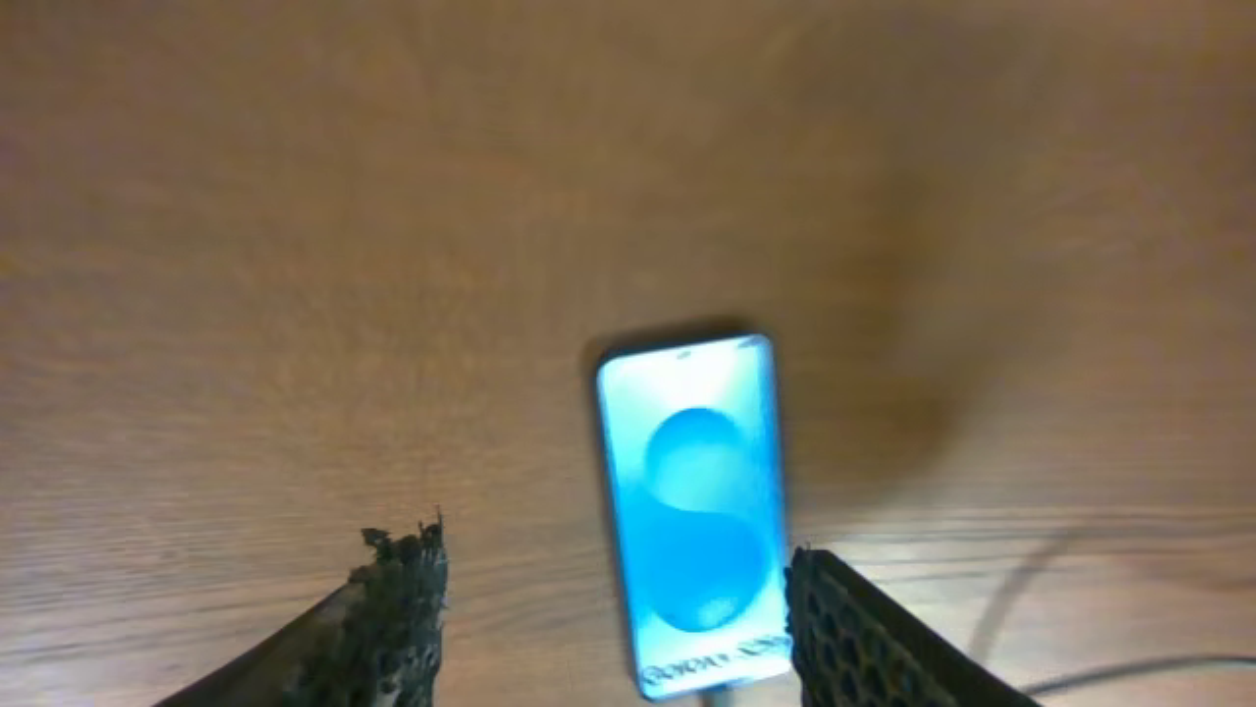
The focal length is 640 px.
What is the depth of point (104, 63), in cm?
20.9
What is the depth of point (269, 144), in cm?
22.3
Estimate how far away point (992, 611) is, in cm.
33.1
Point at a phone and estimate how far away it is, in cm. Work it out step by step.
Location: (687, 393)
Edge pixels: (615, 528), (781, 506)
Size in the image = √((781 − 615)² + (528 − 506)²) = 167 px
True size ≈ 7.5 cm
Depth = focal length × true size ÷ size in the image = 640 × 7.5 ÷ 167 = 28.7 cm
